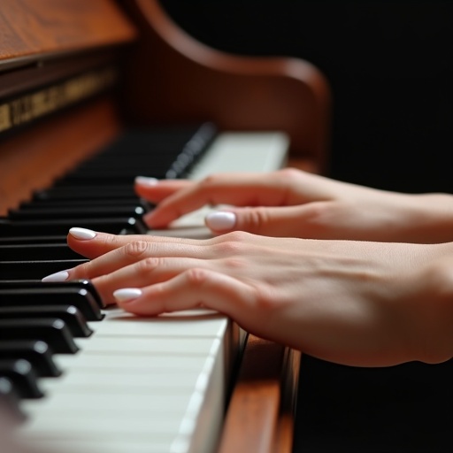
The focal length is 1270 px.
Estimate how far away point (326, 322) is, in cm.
48.1
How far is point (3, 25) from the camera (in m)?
0.594
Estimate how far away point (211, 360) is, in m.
0.454
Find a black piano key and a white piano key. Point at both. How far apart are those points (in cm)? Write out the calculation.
Black piano key: at (77, 212), depth ≈ 62.1 cm
White piano key: at (129, 364), depth ≈ 45.4 cm
Offset across the image ≈ 6.8 cm
Depth offset = 62.1 - 45.4 = 16.7 cm
Straight-line distance = √(offset across the image² + depth offset²) = √(6.8² + 16.7²) = 18.0 cm
